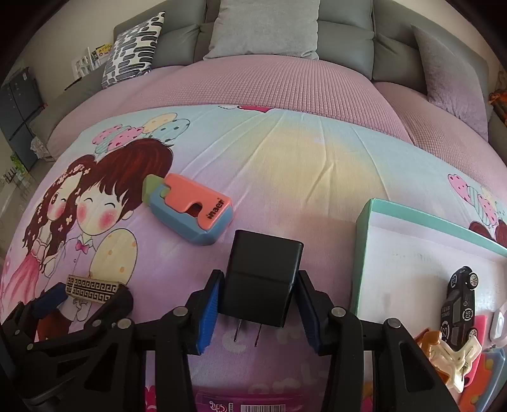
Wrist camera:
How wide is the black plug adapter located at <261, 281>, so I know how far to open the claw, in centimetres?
Around 3.8 cm across.
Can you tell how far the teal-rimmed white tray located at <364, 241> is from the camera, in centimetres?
The camera is 10.8 cm from the teal-rimmed white tray located at <364, 241>.
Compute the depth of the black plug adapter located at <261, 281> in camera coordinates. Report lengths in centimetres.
About 10.5 cm.
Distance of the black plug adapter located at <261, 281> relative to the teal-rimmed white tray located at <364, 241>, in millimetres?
Estimated: 67 mm.
